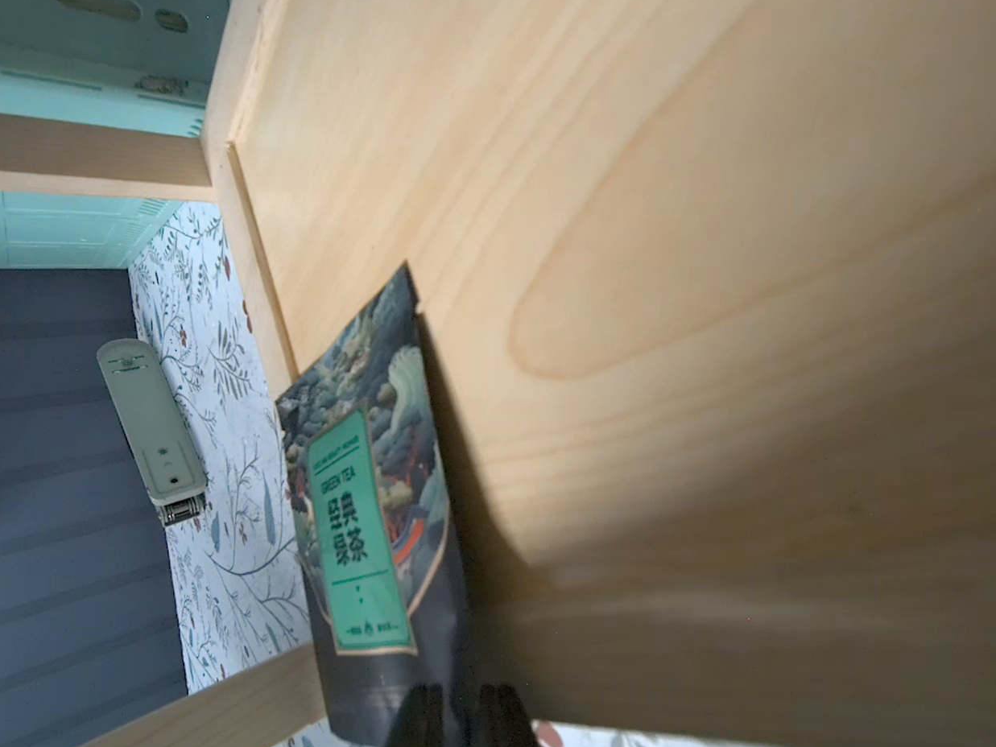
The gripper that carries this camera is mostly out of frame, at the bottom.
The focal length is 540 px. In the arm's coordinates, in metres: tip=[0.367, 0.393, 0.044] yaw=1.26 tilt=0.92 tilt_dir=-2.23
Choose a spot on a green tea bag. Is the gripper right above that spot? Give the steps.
Green tea bag: pixel (362, 517)
Going straight down, the gripper lands at: (468, 713)
Error right in the picture: about -0.034 m
Error up in the picture: about 0.024 m
Picture right, in the arm's axes = (cos(yaw), sin(yaw)) = (cos(1.26), sin(1.26)) = (0.306, 0.952)
Picture up, in the arm's axes = (-sin(yaw), cos(yaw)) = (-0.952, 0.306)
Move = error right * picture right + error up * picture up = -0.034 * (0.306, 0.952) + 0.024 * (-0.952, 0.306) = (-0.033, -0.025) m
New position = tip + move = (0.367, 0.393) + (-0.033, -0.025) = (0.334, 0.368) m
Length of the move = sqrt((-0.033)^2 + (-0.025)^2) = 0.041 m
Lined up (within 0.02 m)? 0.041 >= 0.02, so no
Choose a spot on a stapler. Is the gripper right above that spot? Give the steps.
Stapler: pixel (150, 433)
Going straight down, the gripper lands at: (468, 713)
Error right in the picture: about -0.339 m
Error up in the picture: about -0.020 m, after correcting for the viewing angle (in raw pixels, the point is above the landing spot)
Picture right, in the arm's axes = (cos(yaw), sin(yaw)) = (cos(1.26), sin(1.26)) = (0.306, 0.952)
Picture up, in the arm's axes = (-sin(yaw), cos(yaw)) = (-0.952, 0.306)
Move = error right * picture right + error up * picture up = -0.339 * (0.306, 0.952) + (-0.020) * (-0.952, 0.306) = (-0.085, -0.329) m
New position = tip + move = (0.367, 0.393) + (-0.085, -0.329) = (0.282, 0.064) m
Length of the move = sqrt((-0.085)^2 + (-0.329)^2) = 0.340 m
Lined up (within 0.02 m)? 0.340 >= 0.02, so no
